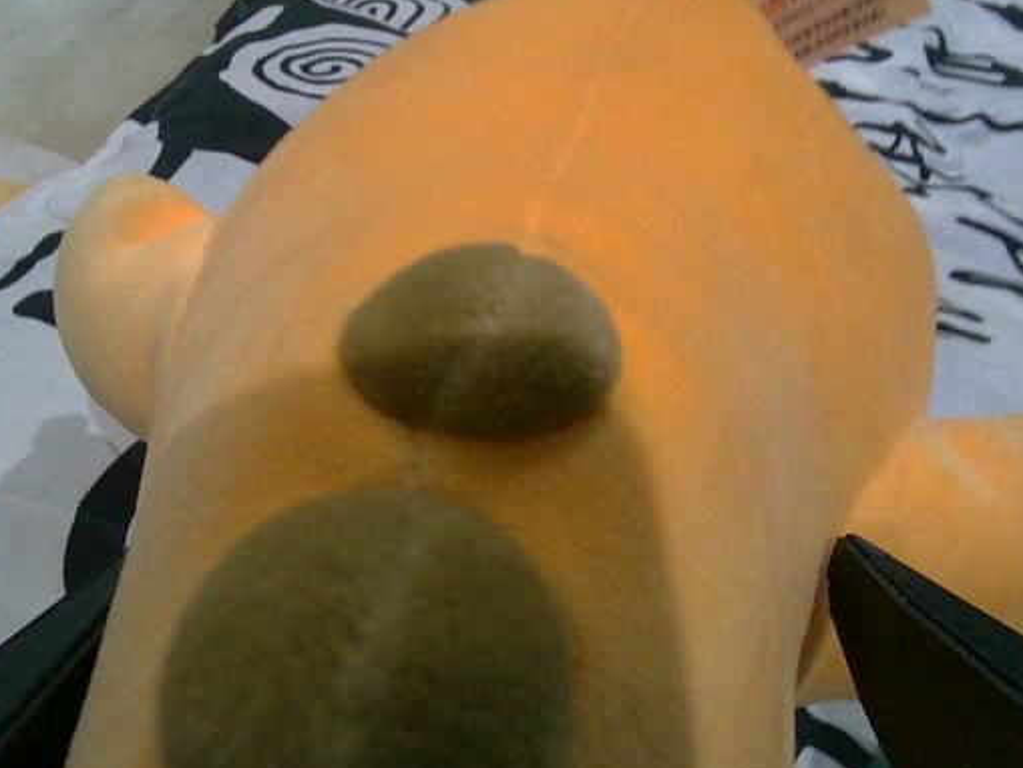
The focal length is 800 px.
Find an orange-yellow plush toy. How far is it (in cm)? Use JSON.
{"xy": [519, 399], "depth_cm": 6.3}
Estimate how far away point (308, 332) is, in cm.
7.1
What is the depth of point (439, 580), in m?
0.062
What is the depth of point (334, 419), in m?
0.067
